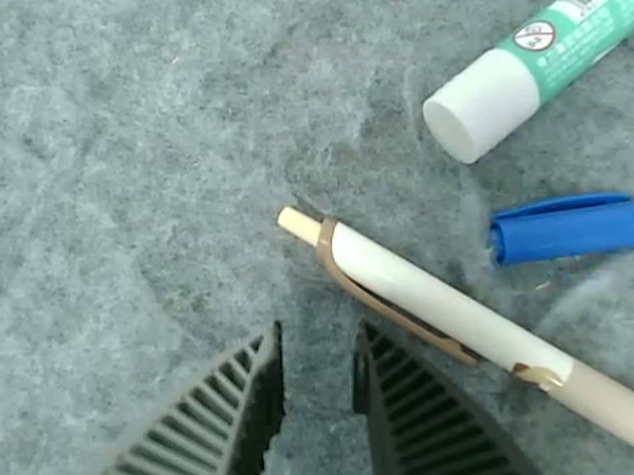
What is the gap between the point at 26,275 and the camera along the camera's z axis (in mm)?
171

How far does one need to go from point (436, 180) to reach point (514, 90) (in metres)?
0.030

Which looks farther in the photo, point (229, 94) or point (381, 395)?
point (229, 94)

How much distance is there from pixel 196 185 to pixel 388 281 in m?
0.060

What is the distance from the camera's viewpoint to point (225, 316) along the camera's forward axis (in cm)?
16.1

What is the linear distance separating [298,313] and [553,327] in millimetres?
66

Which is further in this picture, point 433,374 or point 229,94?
point 229,94

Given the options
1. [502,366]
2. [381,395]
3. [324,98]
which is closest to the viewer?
[381,395]

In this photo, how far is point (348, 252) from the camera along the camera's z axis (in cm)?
15.4

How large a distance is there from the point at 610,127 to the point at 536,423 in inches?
3.34

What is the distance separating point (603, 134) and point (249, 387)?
12.4cm

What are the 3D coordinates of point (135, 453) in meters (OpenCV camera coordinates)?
(-0.027, 0.033, 0.093)

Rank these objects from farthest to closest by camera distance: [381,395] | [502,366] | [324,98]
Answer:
1. [324,98]
2. [502,366]
3. [381,395]

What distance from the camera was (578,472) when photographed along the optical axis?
0.146 m

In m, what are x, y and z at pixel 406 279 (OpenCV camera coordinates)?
(0.022, 0.011, 0.152)

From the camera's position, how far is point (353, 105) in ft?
0.575

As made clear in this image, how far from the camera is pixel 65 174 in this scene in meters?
0.177

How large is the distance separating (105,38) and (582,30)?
132 mm

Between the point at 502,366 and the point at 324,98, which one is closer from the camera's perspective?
the point at 502,366

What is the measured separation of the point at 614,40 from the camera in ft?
0.538

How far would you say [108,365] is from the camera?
162 mm

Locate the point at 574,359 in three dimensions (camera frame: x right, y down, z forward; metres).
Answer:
(0.063, 0.030, 0.145)

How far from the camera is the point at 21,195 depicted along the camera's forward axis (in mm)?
177
